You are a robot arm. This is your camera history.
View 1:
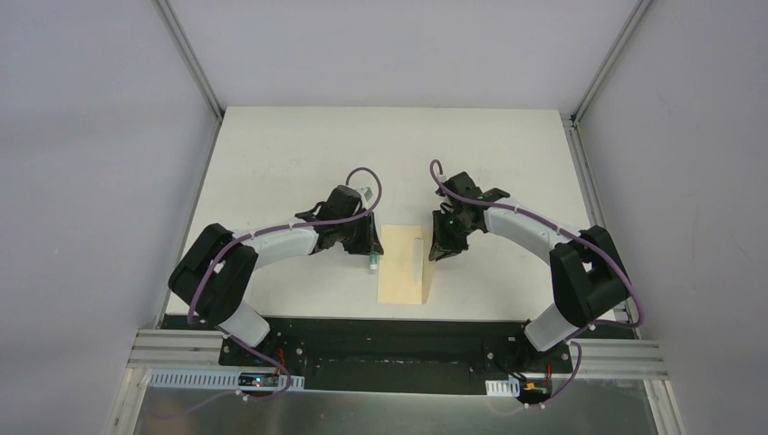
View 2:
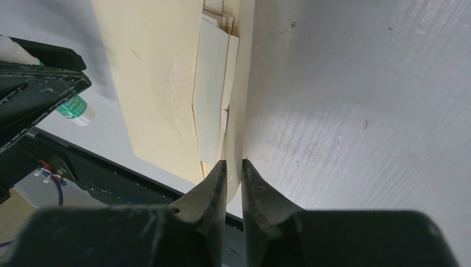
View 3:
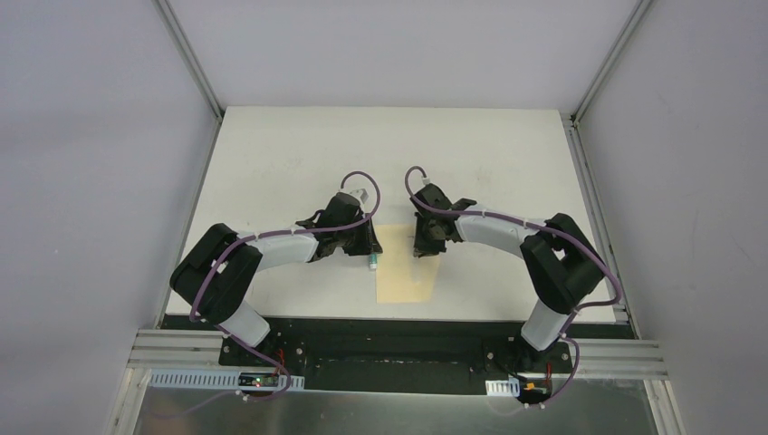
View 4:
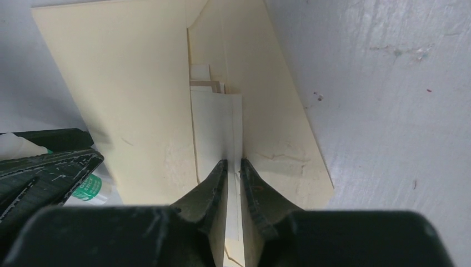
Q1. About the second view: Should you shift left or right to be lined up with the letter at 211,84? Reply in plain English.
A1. Left, as far as I can tell.

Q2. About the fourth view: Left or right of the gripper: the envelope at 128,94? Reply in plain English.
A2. Pretty sure it's left.

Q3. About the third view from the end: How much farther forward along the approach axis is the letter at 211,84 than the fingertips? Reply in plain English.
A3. Estimated 4.6 centimeters.

